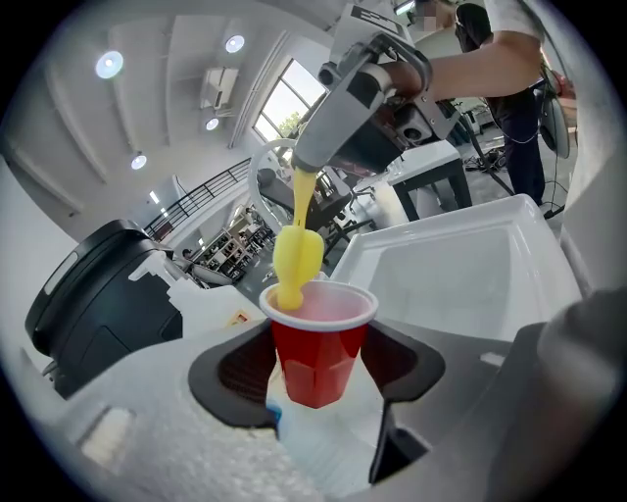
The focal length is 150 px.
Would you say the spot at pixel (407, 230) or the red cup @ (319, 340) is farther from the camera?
spot at pixel (407, 230)
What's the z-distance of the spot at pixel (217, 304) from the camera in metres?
0.141
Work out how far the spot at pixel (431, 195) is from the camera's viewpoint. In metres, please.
0.906
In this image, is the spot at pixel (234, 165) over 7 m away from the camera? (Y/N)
N.
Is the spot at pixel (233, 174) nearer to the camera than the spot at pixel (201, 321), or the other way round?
spot at pixel (201, 321)
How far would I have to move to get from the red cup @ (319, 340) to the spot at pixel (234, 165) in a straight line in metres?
6.848
